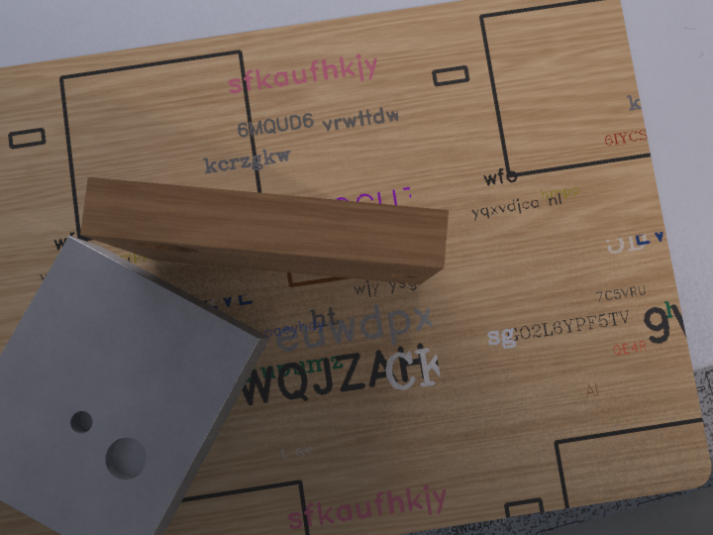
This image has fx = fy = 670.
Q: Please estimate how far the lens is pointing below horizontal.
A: 85 degrees
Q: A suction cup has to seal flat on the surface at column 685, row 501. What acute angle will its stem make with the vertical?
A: 90 degrees
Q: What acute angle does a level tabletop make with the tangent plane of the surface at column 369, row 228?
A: 0 degrees
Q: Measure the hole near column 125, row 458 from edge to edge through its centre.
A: 3 centimetres
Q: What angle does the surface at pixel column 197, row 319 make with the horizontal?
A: 0 degrees
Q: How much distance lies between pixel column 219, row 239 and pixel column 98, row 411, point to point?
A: 17 centimetres
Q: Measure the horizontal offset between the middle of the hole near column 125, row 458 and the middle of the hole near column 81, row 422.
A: 4 centimetres
